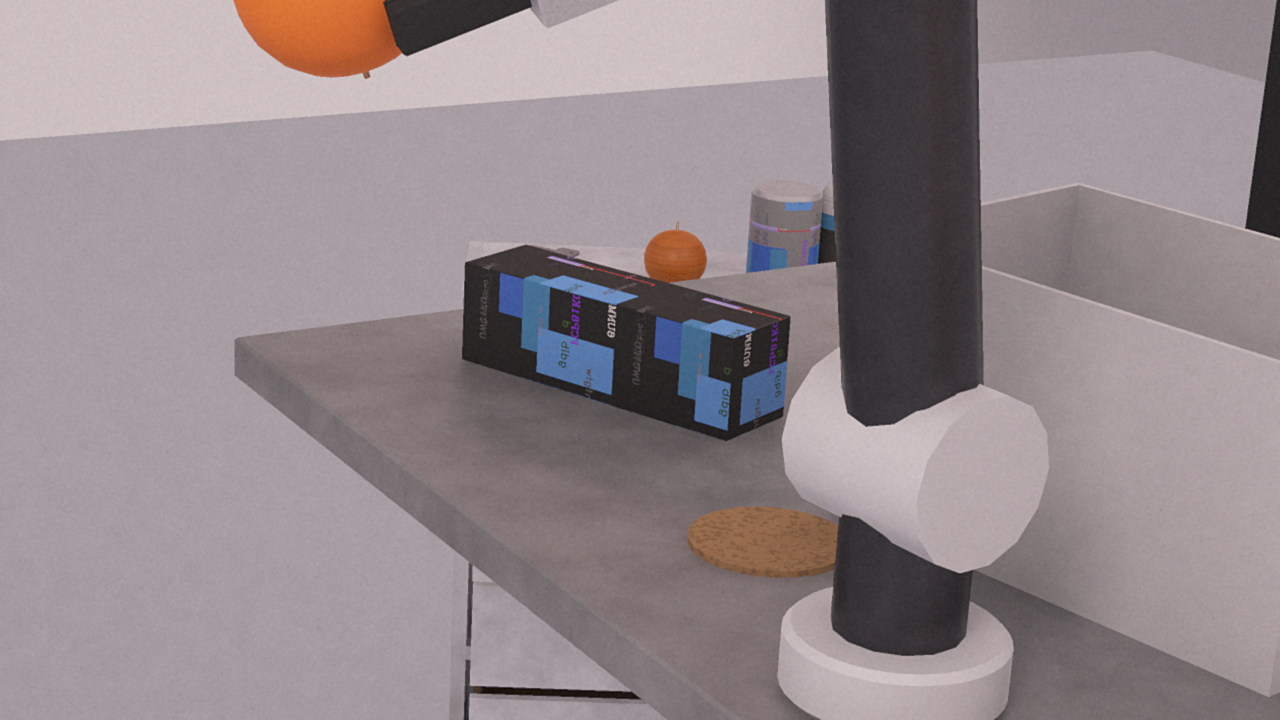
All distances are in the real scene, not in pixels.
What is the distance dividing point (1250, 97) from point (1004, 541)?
606.7cm

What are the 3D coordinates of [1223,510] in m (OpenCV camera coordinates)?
(0.291, 0.075, 1.201)

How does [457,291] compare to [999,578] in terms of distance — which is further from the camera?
[457,291]

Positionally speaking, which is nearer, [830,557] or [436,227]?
[830,557]

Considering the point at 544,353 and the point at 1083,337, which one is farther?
the point at 544,353

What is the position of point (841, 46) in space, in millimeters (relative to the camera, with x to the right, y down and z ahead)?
(88, -136, 1045)

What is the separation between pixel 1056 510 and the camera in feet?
4.206

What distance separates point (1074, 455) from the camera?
1266mm

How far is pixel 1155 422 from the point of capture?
4.012 ft

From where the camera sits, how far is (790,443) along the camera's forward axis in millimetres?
1149

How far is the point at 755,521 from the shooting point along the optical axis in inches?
54.04

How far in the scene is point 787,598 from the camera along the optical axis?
1284mm

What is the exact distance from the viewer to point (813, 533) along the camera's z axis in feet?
4.463

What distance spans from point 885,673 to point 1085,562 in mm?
196

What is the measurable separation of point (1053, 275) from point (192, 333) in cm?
311.5

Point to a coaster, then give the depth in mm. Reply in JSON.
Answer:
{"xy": [765, 541], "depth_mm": 1346}

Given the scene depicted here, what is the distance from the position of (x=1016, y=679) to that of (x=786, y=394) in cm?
42.4

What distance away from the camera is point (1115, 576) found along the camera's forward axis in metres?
1.260
